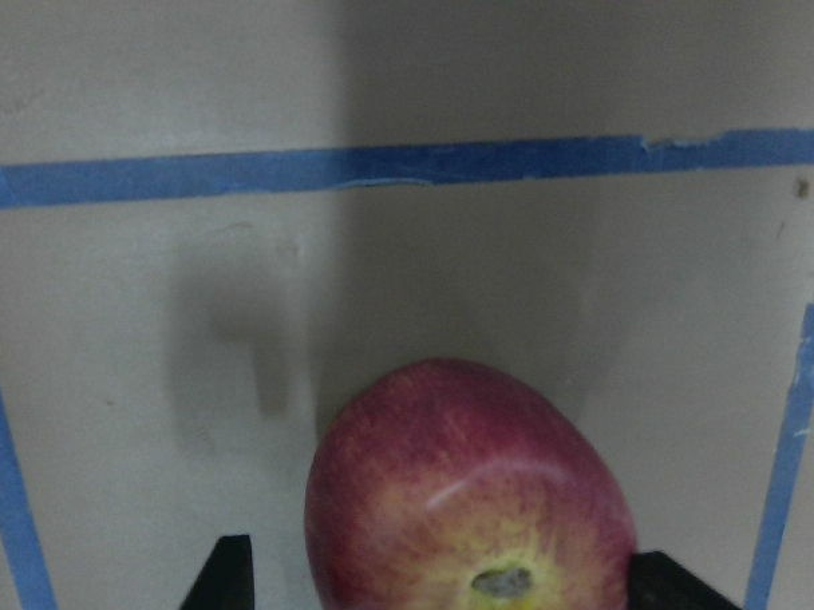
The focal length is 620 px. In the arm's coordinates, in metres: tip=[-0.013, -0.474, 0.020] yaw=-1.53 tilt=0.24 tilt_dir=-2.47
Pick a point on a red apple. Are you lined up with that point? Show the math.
Red apple: pixel (467, 521)
Going straight down, the gripper lands at: (437, 546)
Offset right in the picture ≈ 0.001 m
Offset up in the picture ≈ 0.024 m
Picture right, in the arm's axes = (cos(yaw), sin(yaw)) = (cos(-1.53), sin(-1.53)) = (0.041, -0.999)
Picture up, in the arm's axes = (-sin(yaw), cos(yaw)) = (0.999, 0.041)
Move = offset right × picture right + offset up × picture up = 0.001 × (0.041, -0.999) + 0.024 × (0.999, 0.041) = (0.024, 0.000) m
Goal = tip + move = (-0.013, -0.474) + (0.024, 0.000) = (0.011, -0.474) m
Distance to move = √(0.024² + 0.000²) = 0.024 m
Lined up (within 0.02 m)? 0.024 ≥ 0.02, so no
